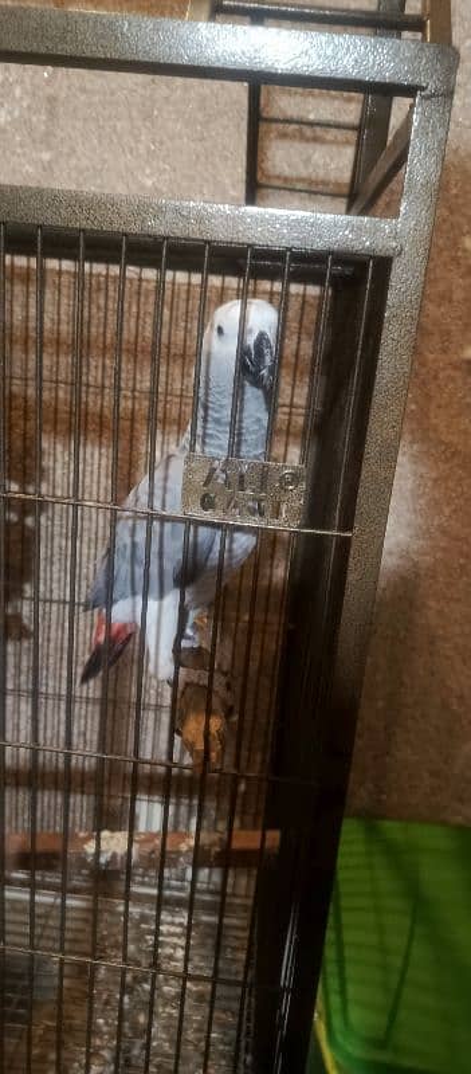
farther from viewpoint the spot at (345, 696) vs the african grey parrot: The african grey parrot.
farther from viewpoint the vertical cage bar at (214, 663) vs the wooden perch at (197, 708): The wooden perch.
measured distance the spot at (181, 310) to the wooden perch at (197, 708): 395 mm.
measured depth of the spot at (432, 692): 962 mm.
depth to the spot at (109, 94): 838 mm.
